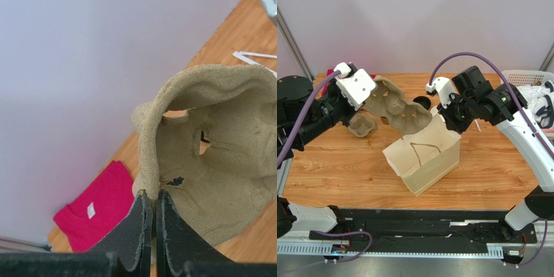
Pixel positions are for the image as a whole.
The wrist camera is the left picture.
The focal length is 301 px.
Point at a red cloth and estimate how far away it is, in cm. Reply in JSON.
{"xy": [96, 207], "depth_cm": 82.3}
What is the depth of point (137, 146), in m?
0.860
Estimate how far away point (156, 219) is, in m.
0.107
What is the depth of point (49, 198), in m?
0.842
